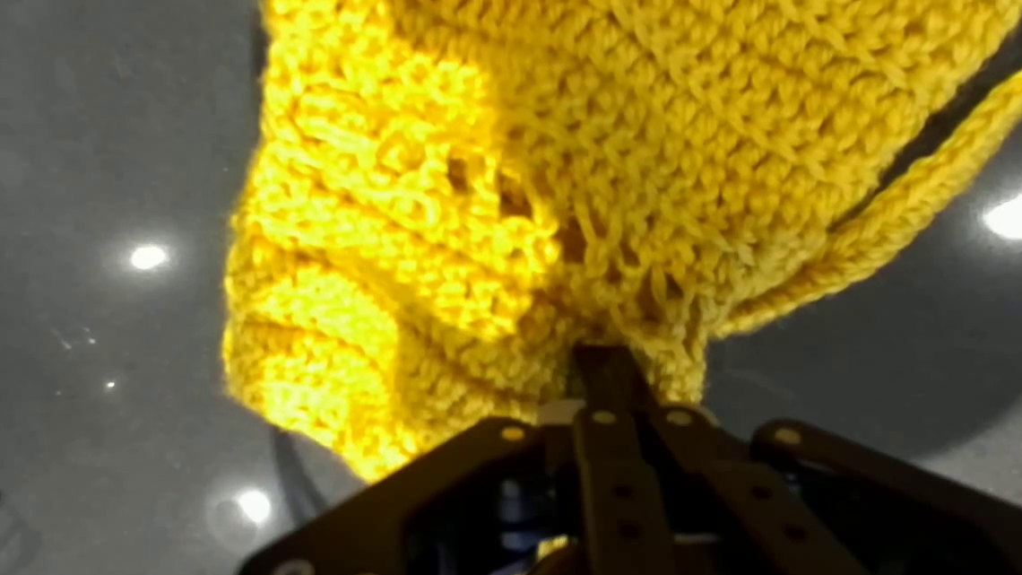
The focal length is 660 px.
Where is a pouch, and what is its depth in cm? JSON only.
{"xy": [703, 117], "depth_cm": 15.2}
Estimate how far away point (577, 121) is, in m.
0.155
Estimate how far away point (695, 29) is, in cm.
15.0
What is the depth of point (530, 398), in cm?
16.3
